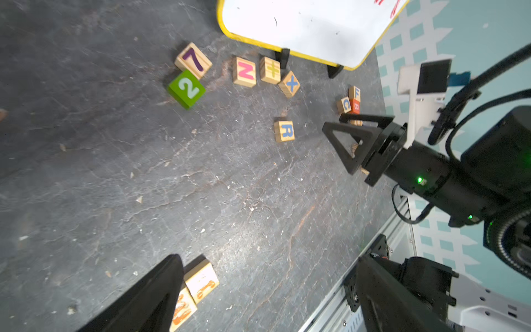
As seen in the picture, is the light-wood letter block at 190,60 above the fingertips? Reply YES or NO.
YES
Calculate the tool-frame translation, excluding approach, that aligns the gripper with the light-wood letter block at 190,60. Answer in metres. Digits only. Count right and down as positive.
[-0.088, -0.089]
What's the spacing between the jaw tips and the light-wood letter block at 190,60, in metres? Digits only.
0.218
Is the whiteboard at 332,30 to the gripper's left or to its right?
right
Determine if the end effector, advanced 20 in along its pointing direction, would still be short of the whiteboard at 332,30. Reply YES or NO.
NO
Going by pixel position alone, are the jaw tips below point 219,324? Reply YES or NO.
NO
